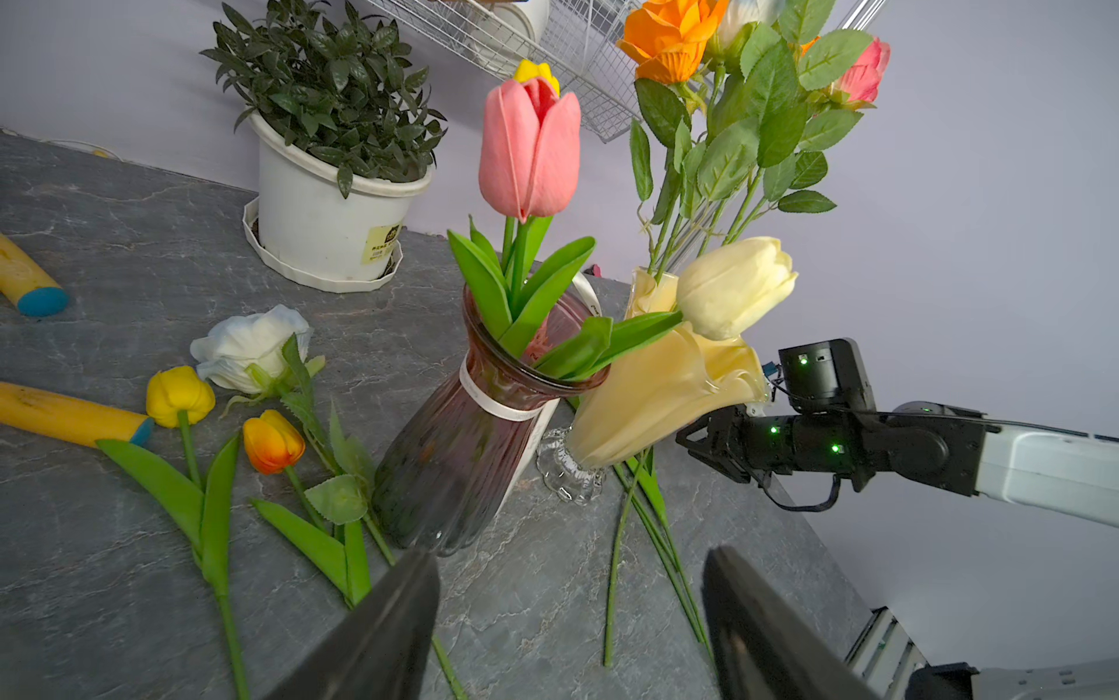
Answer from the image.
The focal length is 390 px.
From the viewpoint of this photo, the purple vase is 272 millimetres away.
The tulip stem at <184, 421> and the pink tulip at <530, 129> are 316 millimetres apart.
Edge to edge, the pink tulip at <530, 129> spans 35 millimetres.
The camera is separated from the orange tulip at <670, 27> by 267 millimetres.
